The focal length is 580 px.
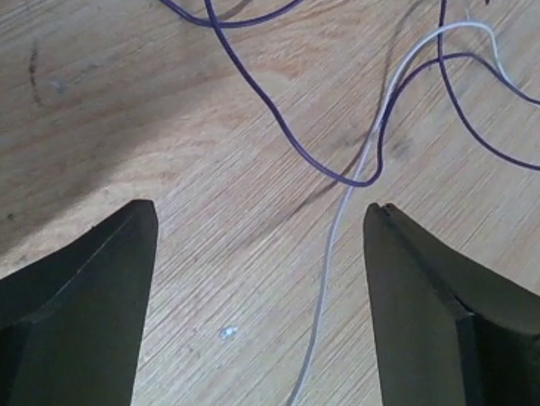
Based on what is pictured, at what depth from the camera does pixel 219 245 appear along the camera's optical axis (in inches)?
7.48

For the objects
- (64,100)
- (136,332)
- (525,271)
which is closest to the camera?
(136,332)

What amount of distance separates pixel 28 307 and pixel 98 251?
26 millimetres

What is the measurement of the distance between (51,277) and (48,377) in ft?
0.063

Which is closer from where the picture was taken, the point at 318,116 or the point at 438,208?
the point at 318,116

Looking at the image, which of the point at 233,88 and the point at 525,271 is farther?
the point at 525,271

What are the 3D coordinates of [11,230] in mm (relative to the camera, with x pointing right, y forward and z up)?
(-66, 147, -7)

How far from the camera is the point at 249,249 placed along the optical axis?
0.198 meters

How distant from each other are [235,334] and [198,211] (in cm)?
4.7

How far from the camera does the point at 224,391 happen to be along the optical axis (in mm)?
202

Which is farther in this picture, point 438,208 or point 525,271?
point 525,271

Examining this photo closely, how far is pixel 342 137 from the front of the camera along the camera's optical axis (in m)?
0.217

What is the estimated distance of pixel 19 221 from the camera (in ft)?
0.487

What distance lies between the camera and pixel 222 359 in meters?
0.199

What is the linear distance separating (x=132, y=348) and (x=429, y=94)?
0.568ft

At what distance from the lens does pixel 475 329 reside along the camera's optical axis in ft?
0.243

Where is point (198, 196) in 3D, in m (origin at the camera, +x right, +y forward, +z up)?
(-0.022, 0.182, 0.002)

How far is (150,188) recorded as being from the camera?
170mm

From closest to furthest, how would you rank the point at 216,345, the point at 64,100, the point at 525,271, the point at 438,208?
1. the point at 64,100
2. the point at 216,345
3. the point at 438,208
4. the point at 525,271

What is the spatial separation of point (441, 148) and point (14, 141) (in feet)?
0.596

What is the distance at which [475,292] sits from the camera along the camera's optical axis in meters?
0.088

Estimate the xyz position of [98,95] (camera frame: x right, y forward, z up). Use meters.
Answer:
(-0.047, 0.155, 0.029)

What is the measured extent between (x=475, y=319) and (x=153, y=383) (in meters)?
0.130
